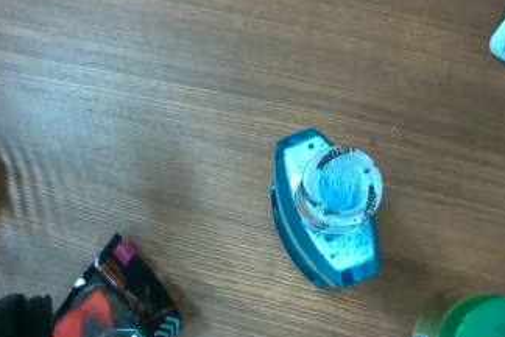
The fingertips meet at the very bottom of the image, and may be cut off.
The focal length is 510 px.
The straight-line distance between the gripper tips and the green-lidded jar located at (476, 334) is 21 centimetres.
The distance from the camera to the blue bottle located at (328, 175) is 19 centimetres.
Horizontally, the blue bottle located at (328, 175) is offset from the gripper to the right.
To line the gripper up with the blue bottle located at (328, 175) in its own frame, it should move 1 centimetre right and 2 centimetres down.
